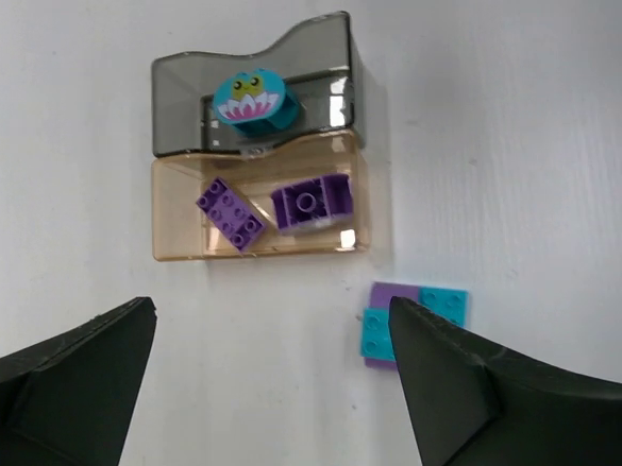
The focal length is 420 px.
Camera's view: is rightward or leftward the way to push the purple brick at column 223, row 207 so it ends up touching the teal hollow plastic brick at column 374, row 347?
rightward

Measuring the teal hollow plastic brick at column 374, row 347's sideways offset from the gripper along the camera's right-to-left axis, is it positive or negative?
negative

